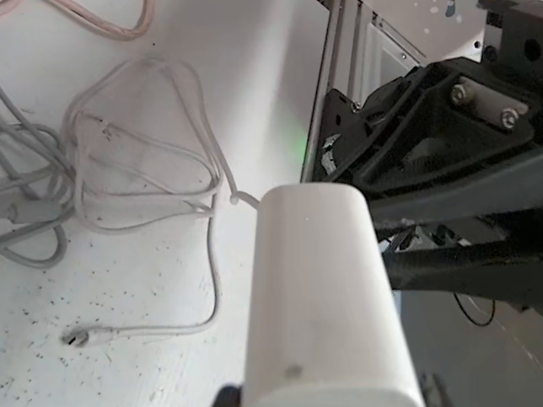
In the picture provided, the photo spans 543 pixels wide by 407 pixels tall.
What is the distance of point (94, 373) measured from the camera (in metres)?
0.364

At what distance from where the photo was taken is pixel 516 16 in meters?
0.178

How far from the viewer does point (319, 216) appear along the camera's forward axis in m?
0.120

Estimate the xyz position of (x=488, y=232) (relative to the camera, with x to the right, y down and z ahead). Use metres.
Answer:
(0.070, 0.008, 0.181)

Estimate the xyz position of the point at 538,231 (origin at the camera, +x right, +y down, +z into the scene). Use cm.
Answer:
(8.4, 0.7, 17.6)

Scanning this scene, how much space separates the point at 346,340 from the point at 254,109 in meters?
0.473

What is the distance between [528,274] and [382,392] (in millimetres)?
107

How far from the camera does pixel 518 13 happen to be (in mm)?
177

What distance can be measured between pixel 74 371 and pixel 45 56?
209 mm

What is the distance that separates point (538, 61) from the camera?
17.1cm

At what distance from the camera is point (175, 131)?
0.476 metres

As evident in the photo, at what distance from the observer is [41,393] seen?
13.54 inches

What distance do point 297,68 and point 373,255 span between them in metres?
0.532

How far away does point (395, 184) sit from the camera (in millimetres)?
159

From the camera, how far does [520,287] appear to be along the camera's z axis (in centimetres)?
17.2

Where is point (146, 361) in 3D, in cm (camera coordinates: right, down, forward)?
(-7.6, 8.8, 38.6)

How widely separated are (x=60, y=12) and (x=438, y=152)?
37.1cm

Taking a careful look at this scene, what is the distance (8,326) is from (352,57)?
0.498m
